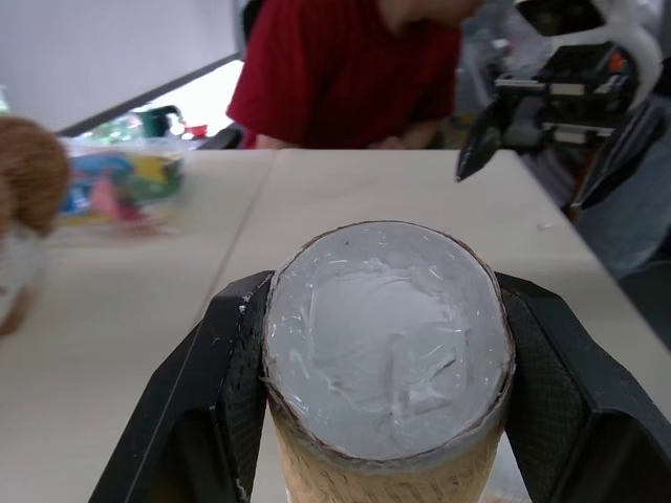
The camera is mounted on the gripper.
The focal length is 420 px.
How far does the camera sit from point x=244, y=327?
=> ~0.07 metres
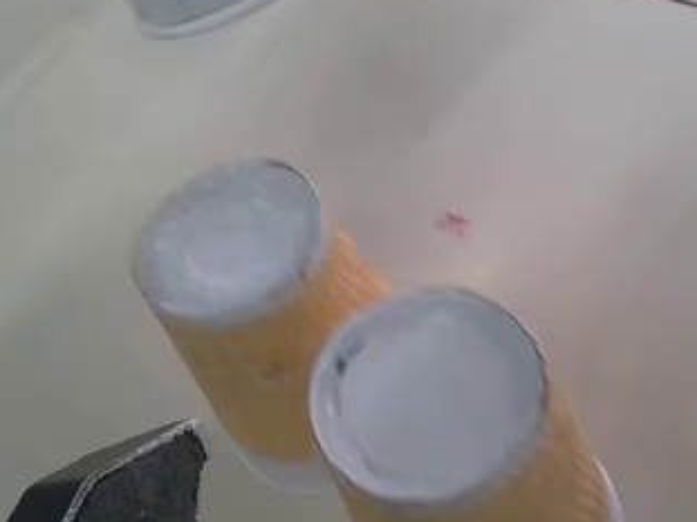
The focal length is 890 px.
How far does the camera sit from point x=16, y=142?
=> ~0.41 metres
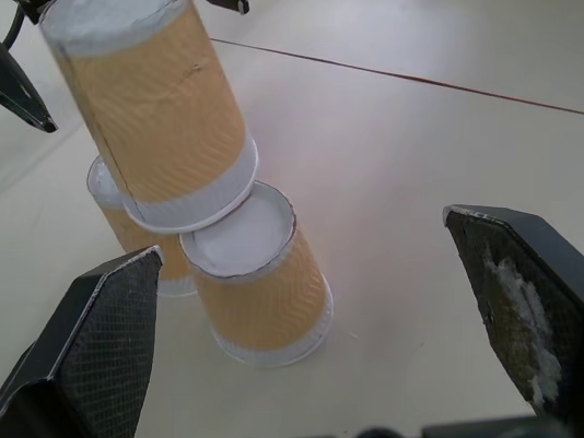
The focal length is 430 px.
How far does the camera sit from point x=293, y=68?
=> ~0.38 metres
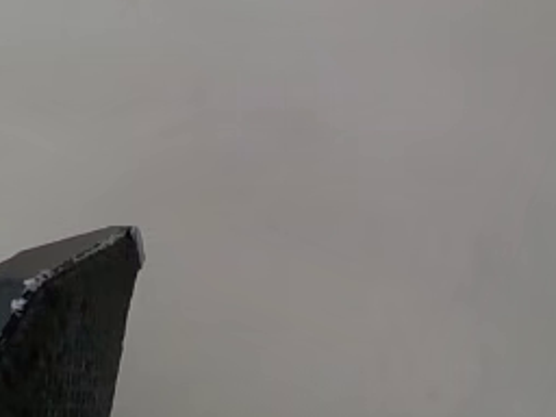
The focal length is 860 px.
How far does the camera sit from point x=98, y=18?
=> ~0.27 metres
